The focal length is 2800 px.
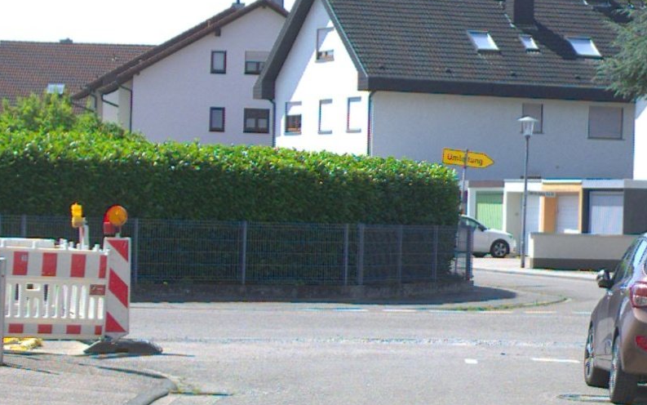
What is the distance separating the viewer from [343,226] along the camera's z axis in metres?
48.0

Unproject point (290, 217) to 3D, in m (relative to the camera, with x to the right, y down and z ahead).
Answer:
(-0.55, 0.25, 47.19)

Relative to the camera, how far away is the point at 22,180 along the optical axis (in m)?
44.2

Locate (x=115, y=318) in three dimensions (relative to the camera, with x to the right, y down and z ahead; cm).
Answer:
(-225, 125, 3033)

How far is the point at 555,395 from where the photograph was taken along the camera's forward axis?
24.5 metres

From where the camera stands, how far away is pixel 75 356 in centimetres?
2830

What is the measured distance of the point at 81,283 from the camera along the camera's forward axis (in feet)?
98.6

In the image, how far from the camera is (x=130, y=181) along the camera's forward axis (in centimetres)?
4530

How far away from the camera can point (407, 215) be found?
164 ft

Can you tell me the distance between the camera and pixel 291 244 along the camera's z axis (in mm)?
47313

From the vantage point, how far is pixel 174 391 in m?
24.5

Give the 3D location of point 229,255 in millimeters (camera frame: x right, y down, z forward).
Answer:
(-1558, 885, 46666)
